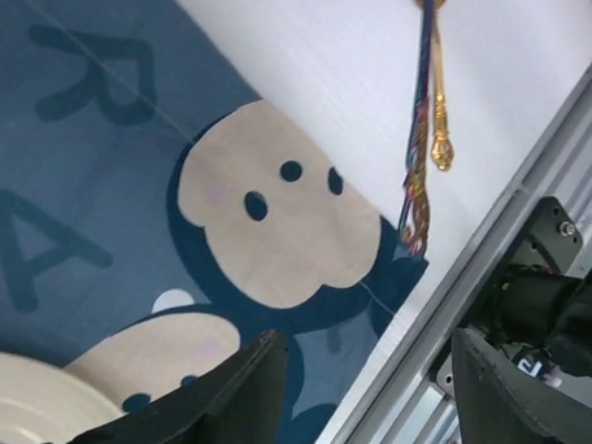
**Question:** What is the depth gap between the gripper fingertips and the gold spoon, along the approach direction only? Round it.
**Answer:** 24 centimeters

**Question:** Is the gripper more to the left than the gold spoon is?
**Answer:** yes

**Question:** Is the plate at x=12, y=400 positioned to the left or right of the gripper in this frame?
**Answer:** left

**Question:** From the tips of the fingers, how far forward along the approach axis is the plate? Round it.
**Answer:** 3 centimeters

